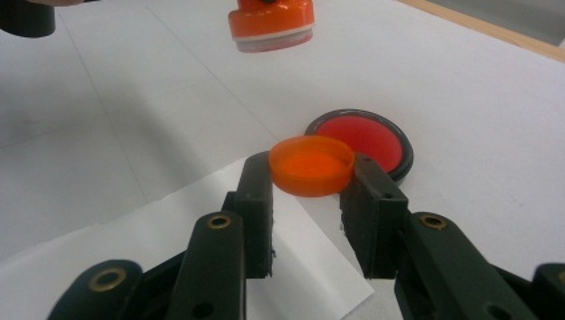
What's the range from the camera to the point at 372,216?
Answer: 0.073 meters
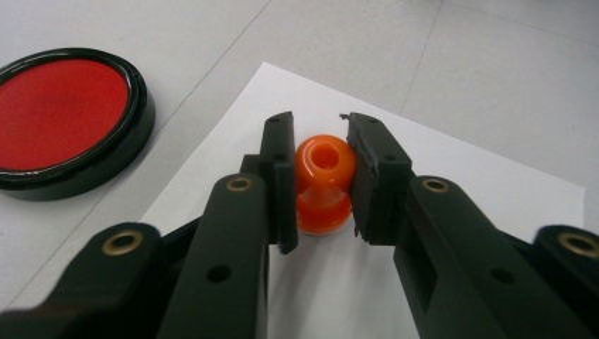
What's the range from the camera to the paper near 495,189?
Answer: 0.123 meters
